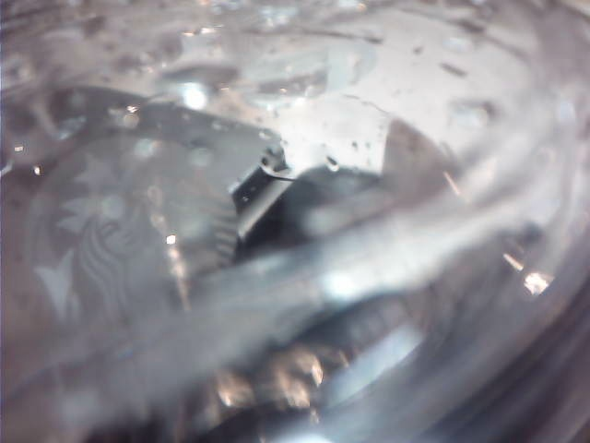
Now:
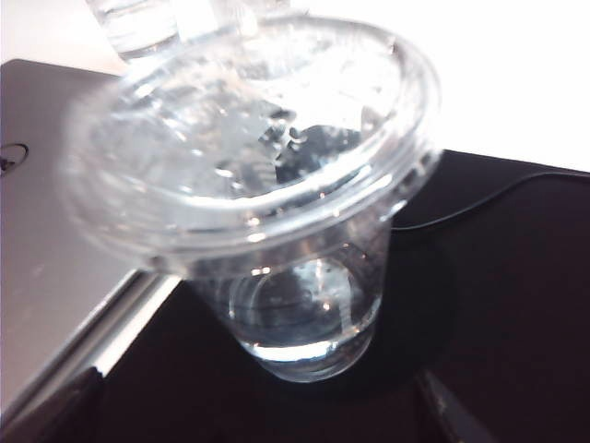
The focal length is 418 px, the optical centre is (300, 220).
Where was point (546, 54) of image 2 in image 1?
out of view
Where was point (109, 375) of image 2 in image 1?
out of view
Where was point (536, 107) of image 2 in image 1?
out of view
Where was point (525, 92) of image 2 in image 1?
out of view
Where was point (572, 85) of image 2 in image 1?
out of view
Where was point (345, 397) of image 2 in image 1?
out of view
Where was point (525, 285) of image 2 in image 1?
out of view
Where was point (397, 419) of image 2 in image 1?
out of view
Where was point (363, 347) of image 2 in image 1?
out of view
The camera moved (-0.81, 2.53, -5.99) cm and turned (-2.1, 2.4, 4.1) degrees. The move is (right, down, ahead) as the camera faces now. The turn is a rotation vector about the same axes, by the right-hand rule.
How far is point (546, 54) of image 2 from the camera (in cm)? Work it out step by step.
Match in image 1: out of view, so can't triangulate
Depth ≈ 29.6 cm
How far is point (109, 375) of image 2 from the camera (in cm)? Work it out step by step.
Match in image 1: out of view, so can't triangulate
Depth ≈ 17.8 cm
